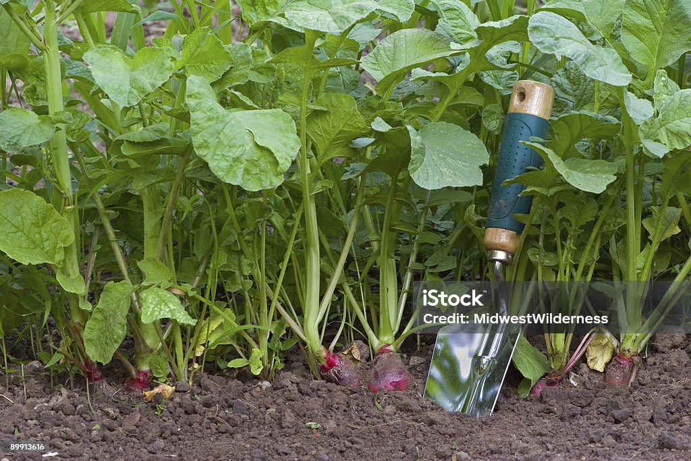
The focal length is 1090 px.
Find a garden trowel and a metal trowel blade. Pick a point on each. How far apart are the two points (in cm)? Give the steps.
Garden trowel: pixel (496, 343), depth ≈ 96.1 cm
Metal trowel blade: pixel (469, 368), depth ≈ 95.3 cm
Offset in the image plane ≈ 3.3 cm
Depth offset = 96.1 − 95.3 = 0.8 cm
Total distance = √(offset in the image plane² + depth offset²) = √(3.3² + 0.8²) = 3.4 cm
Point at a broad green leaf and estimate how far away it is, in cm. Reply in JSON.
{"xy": [241, 140], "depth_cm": 78.3}
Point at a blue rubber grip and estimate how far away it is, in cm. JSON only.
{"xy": [513, 169], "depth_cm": 92.4}
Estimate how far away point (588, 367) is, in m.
0.95
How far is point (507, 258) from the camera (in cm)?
94.4
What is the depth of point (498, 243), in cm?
93.8
